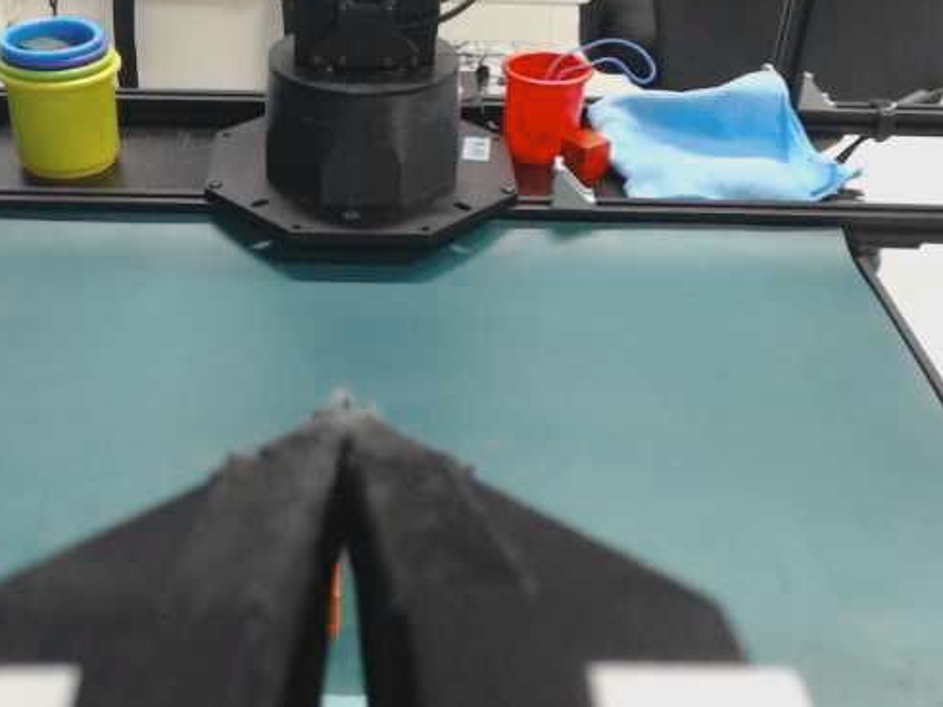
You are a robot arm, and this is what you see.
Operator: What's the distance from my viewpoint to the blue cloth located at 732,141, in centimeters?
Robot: 83.3 centimeters
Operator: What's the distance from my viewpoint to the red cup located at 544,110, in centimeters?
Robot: 80.6 centimeters
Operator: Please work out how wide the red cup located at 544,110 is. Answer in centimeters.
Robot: 5.1 centimeters
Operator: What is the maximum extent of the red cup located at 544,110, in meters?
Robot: 0.077 meters
